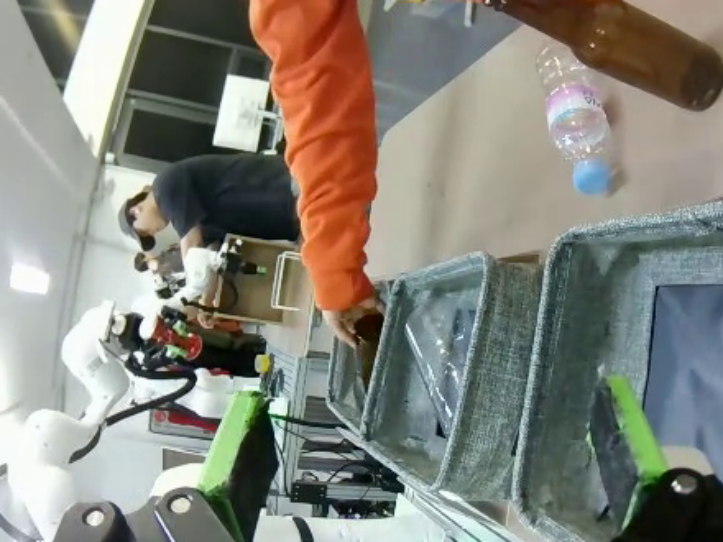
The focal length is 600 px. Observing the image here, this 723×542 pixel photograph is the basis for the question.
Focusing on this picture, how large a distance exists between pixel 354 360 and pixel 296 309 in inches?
54.51

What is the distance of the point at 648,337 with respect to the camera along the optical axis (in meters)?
0.41

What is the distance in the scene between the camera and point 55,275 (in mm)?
4735

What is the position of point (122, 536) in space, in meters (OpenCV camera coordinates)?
(-0.043, 0.047, 0.093)

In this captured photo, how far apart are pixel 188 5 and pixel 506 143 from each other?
20.398 ft

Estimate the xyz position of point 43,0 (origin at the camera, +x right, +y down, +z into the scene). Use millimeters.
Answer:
(-3384, -2730, 5159)

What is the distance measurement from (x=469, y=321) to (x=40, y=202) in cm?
424.2

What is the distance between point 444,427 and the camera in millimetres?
715

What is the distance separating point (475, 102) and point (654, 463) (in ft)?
2.53

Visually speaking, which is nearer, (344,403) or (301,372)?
(344,403)

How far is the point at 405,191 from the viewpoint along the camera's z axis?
41.55 inches

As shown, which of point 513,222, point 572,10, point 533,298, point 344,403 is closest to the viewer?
point 572,10

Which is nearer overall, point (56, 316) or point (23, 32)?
point (23, 32)

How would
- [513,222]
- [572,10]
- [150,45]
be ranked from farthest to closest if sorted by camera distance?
[150,45]
[513,222]
[572,10]

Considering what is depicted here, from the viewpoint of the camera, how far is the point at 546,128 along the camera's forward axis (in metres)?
0.62

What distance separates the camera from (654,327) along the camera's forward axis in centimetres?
40.5

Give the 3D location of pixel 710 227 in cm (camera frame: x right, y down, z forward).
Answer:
(19.5, -2.3, 29.4)

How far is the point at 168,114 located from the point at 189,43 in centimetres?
80.8

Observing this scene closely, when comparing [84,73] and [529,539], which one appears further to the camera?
[84,73]

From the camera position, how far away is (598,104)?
50.9 centimetres

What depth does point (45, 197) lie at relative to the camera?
415.1cm

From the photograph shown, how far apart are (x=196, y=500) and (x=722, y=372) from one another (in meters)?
0.36

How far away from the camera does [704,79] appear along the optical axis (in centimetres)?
36.6
